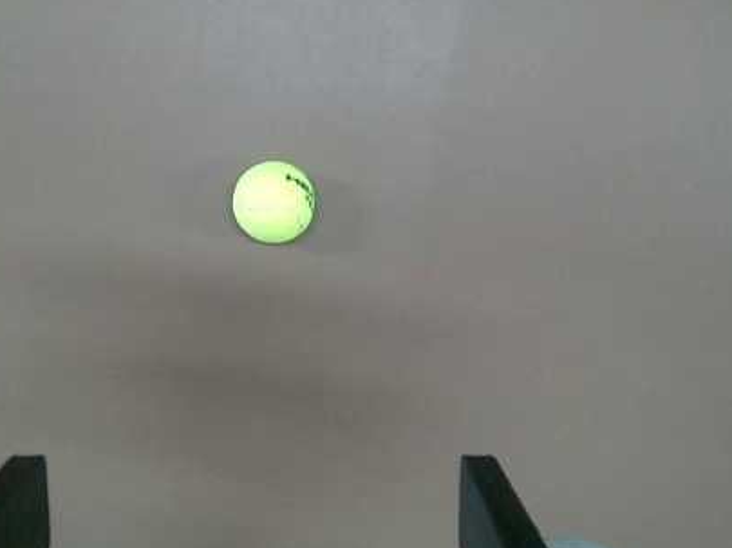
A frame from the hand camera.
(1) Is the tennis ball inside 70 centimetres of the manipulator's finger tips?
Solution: Yes.
